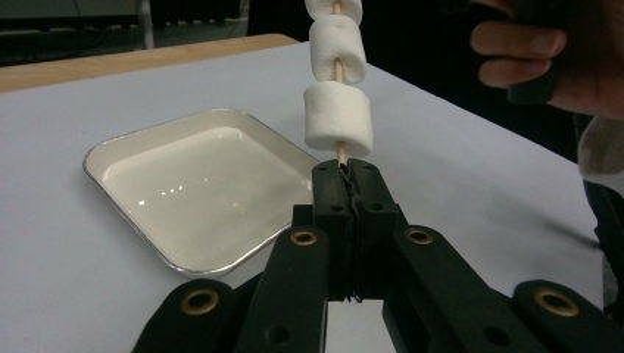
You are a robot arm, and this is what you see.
depth of point [75, 184]	9 inches
closer to camera (point [44, 172] vs point [601, 268])	point [44, 172]
point [302, 103] depth estimate	16 inches
point [78, 36] depth	62 inches
